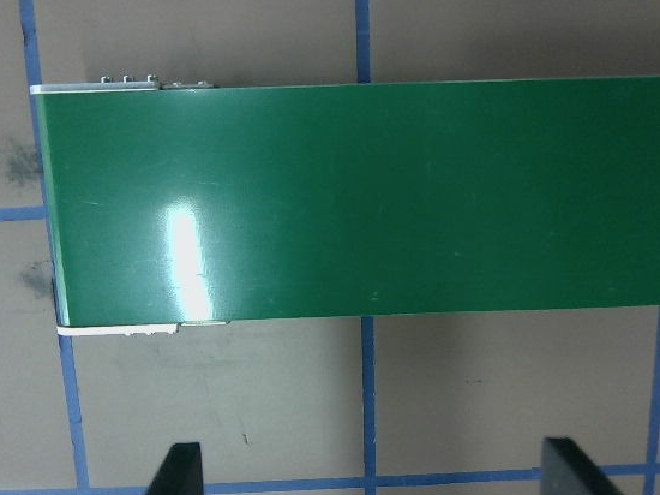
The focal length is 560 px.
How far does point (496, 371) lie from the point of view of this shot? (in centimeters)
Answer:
45.6cm
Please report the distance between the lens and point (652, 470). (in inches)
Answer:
18.7in
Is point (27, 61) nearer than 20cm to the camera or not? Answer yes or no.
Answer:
no
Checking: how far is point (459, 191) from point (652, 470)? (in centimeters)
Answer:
31.7cm
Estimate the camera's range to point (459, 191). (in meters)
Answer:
0.365m
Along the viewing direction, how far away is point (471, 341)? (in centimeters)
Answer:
45.1cm
